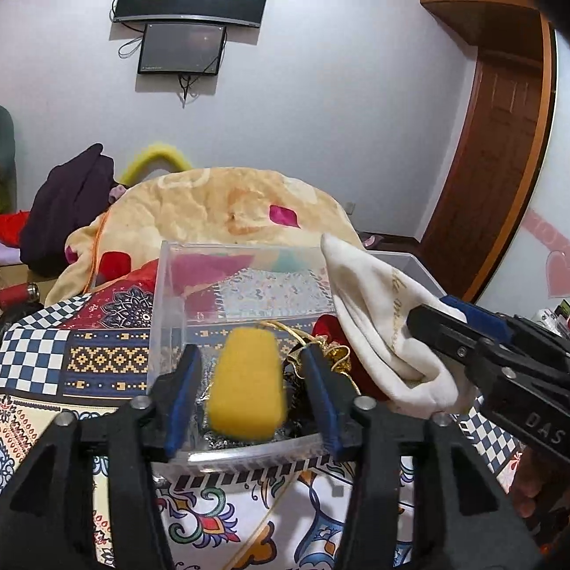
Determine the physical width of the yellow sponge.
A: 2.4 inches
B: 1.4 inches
B
